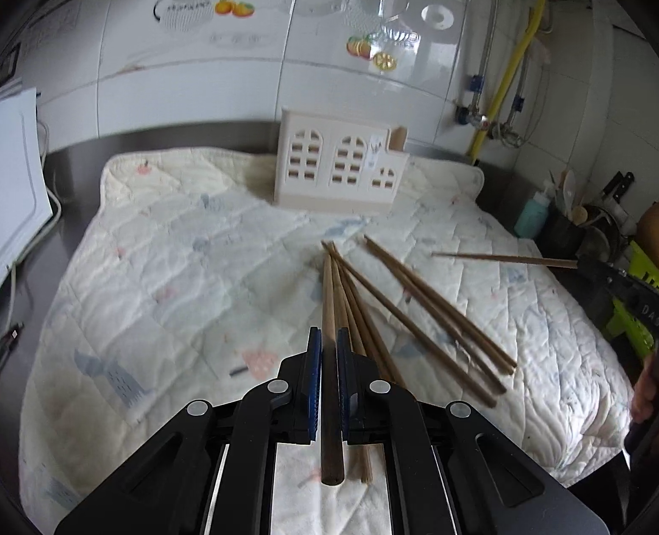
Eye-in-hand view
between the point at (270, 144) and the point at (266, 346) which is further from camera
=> The point at (270, 144).
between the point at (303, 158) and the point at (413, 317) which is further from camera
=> The point at (303, 158).
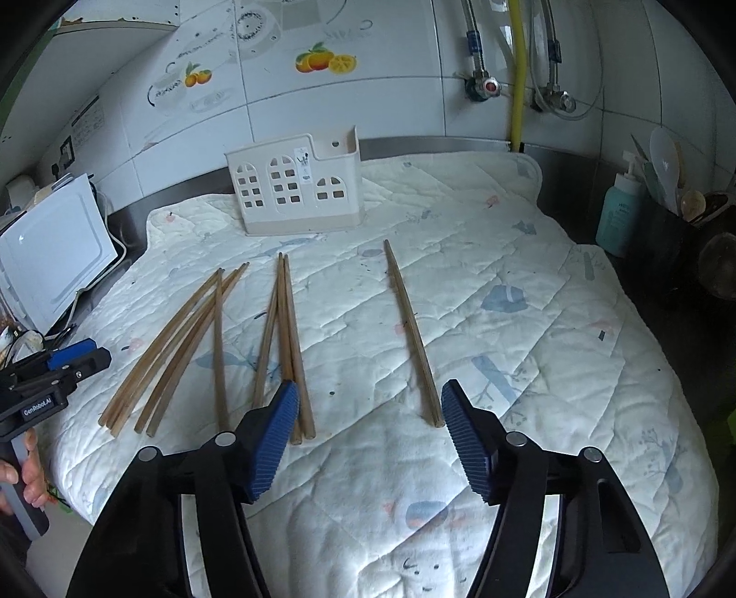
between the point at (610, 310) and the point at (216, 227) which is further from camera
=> The point at (216, 227).
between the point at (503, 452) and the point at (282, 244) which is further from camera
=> The point at (282, 244).
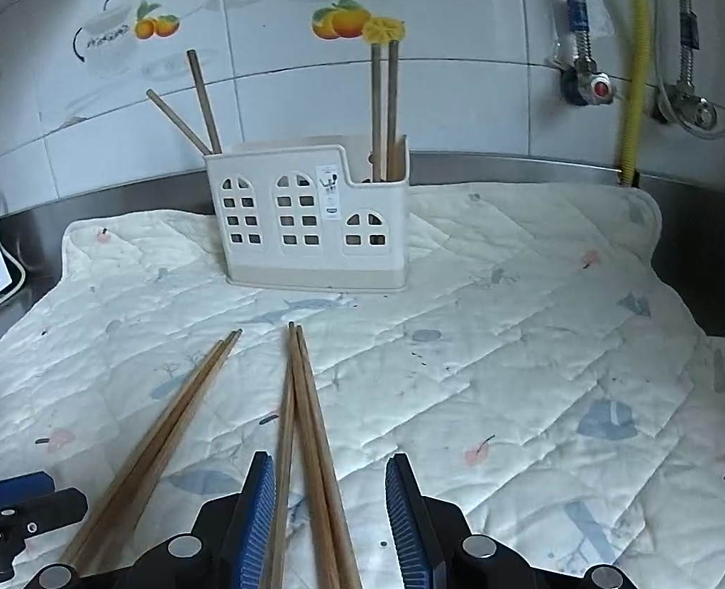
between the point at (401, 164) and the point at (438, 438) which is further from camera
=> The point at (401, 164).
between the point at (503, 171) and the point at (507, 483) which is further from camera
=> The point at (503, 171).
